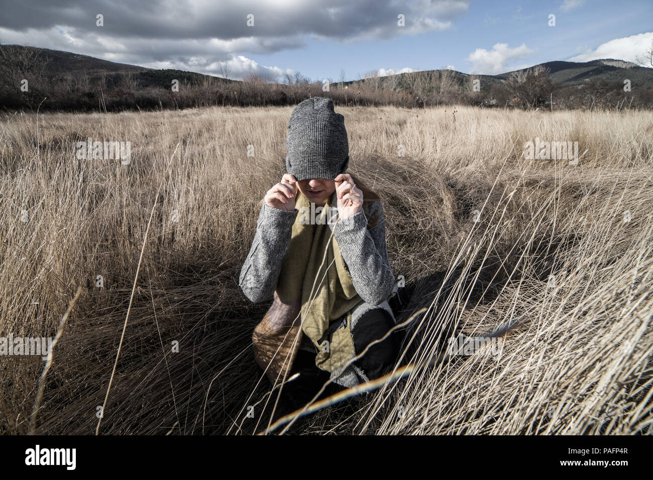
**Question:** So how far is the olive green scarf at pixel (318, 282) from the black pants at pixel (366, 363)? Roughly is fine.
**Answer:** ~31 cm

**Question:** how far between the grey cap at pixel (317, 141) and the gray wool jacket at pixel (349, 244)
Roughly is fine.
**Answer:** ~32 cm

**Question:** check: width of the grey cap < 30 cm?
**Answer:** yes

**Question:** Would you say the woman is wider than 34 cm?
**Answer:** yes

